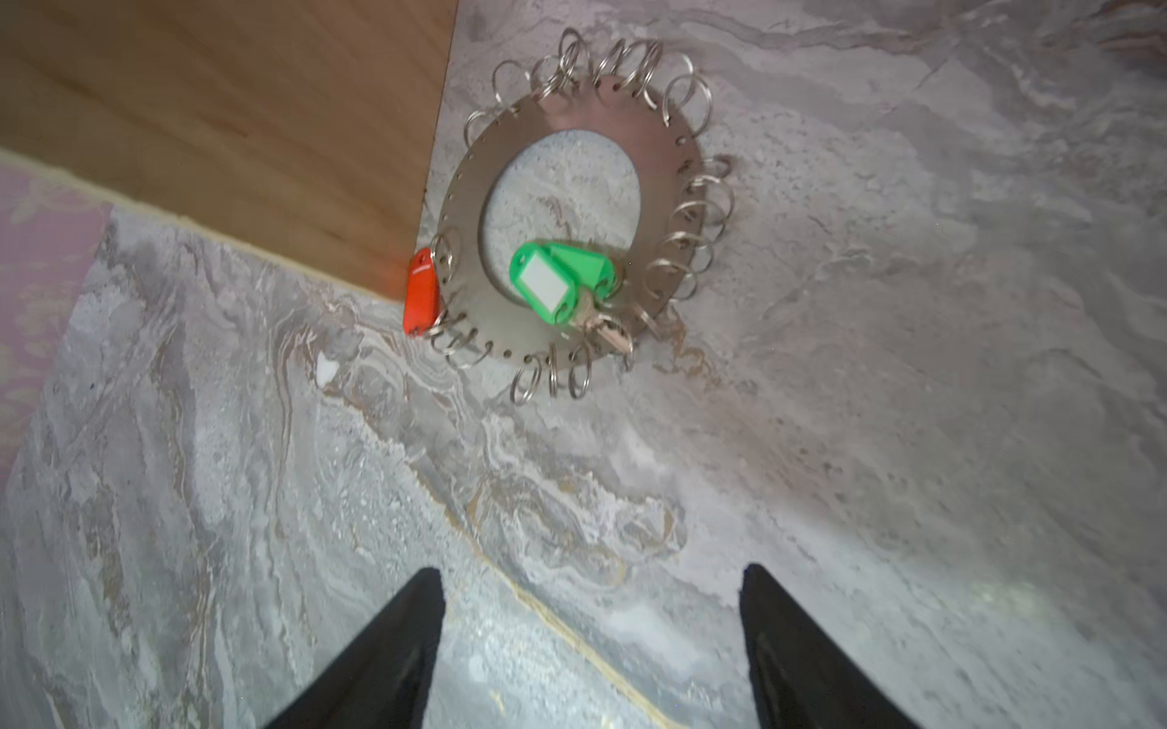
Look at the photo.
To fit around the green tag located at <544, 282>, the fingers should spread 0.024 m.
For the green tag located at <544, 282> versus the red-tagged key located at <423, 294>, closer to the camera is the green tag.
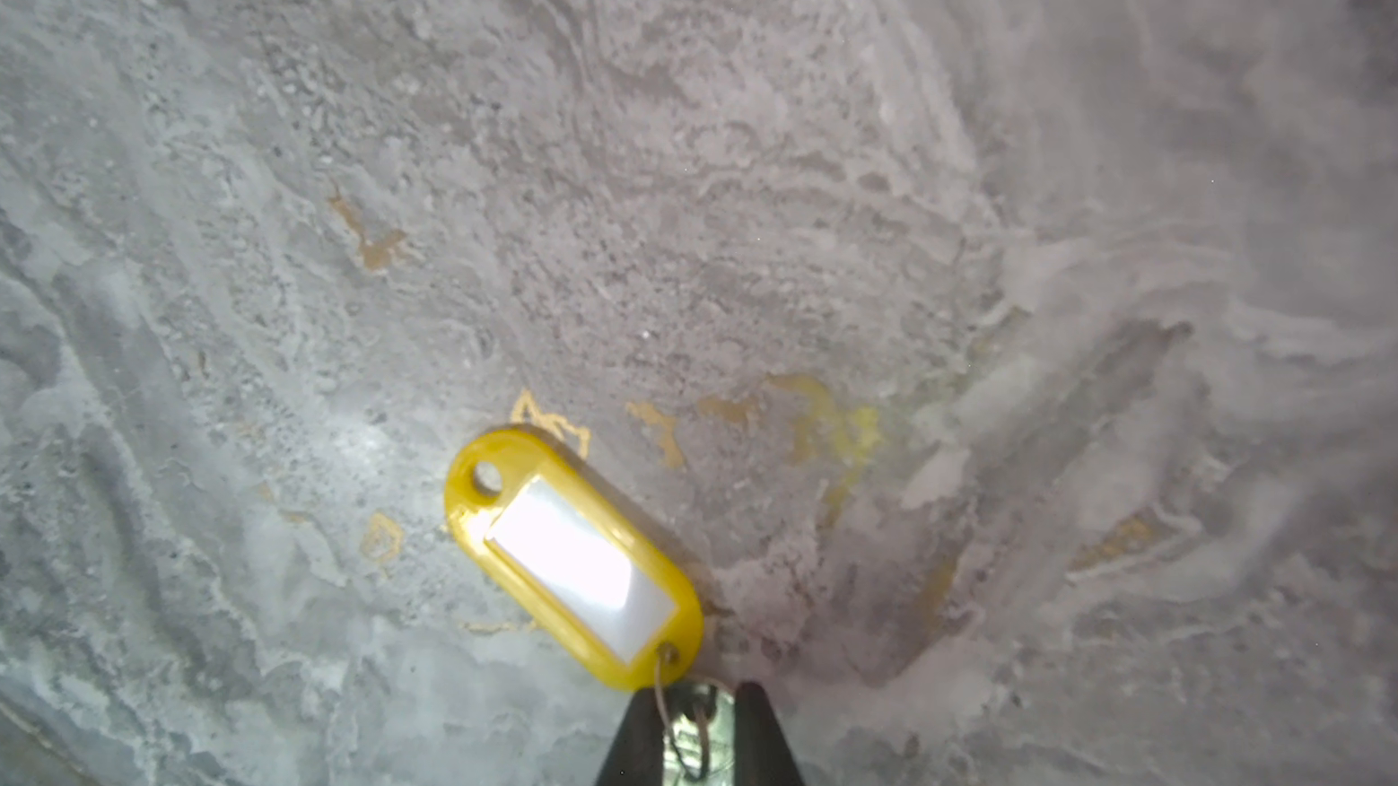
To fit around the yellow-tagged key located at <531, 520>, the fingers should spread 0.022 m.
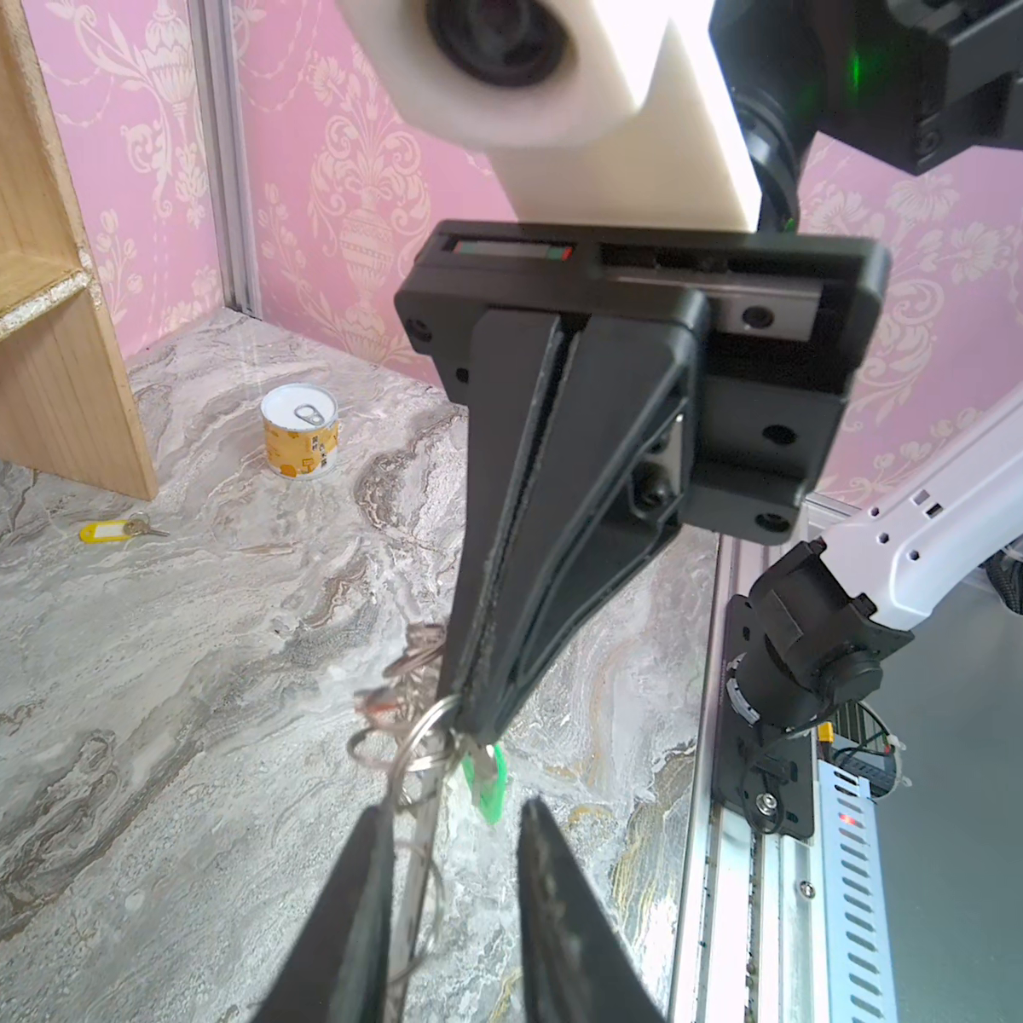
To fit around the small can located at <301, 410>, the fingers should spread 0.071 m.
